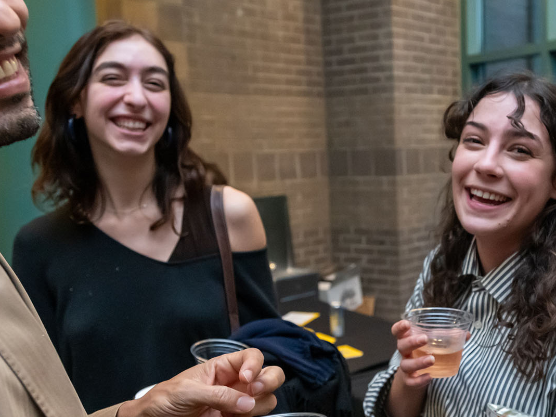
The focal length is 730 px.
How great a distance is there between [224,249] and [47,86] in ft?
8.21

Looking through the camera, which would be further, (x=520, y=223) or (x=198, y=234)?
(x=198, y=234)

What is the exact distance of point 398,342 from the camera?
156cm

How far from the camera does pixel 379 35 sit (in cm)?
765

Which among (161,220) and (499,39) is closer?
(161,220)

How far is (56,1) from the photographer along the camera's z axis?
179 inches

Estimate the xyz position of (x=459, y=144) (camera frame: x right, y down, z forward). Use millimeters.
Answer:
(445, -158, 1760)

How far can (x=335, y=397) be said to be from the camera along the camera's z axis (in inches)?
82.3

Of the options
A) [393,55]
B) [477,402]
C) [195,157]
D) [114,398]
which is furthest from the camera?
[393,55]

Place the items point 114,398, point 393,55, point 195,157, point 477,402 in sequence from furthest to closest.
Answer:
1. point 393,55
2. point 195,157
3. point 114,398
4. point 477,402

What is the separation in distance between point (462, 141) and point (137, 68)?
1158 millimetres

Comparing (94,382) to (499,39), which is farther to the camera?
(499,39)

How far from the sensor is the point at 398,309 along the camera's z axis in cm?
786

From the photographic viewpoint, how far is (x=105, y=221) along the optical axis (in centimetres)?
237

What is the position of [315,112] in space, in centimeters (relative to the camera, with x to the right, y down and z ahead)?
(44, -107, 827)

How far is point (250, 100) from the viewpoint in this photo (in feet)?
25.3

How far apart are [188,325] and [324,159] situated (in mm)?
6268

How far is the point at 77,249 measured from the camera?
2301mm

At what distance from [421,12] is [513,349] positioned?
6.83m

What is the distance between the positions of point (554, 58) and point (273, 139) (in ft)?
9.86

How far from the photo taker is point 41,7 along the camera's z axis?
4459 millimetres

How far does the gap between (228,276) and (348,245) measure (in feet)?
19.7

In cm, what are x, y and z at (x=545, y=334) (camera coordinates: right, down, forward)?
(55, 26, 143)
